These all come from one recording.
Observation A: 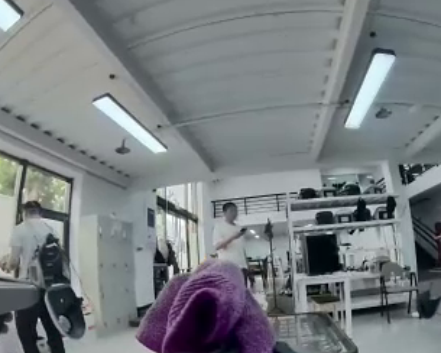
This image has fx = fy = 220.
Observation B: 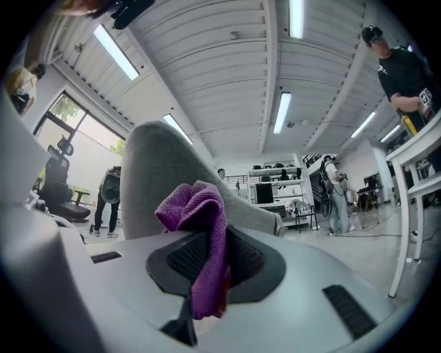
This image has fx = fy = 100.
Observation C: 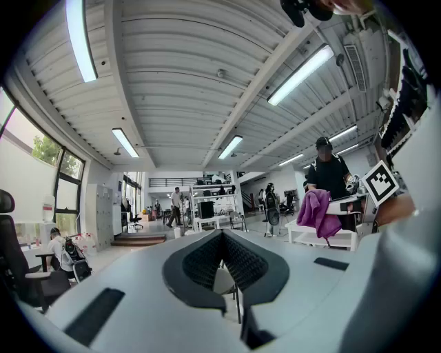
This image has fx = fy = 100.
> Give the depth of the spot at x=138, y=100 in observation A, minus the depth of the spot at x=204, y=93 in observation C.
124 cm
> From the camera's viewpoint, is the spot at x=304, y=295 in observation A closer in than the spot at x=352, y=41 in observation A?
No
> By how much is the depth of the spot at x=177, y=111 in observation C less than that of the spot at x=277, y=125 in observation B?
52 cm
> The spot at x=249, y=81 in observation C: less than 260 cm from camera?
Yes
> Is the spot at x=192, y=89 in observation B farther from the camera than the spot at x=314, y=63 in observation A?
No
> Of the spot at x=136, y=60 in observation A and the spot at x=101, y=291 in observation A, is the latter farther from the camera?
Yes
